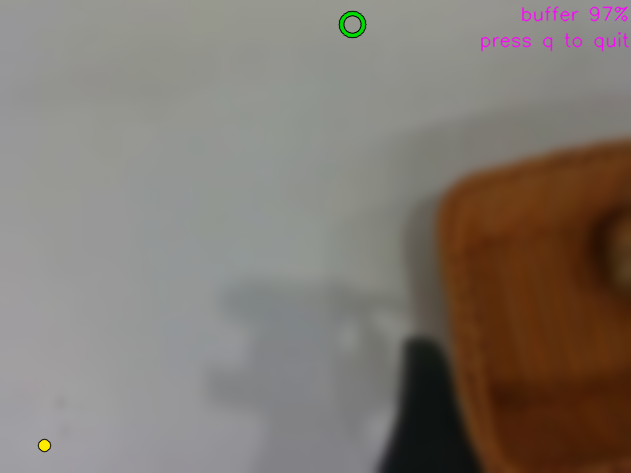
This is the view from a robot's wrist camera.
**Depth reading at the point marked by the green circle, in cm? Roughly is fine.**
49cm.

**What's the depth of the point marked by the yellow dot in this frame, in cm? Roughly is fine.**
42cm.

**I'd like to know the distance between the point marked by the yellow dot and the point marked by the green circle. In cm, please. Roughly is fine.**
39cm.

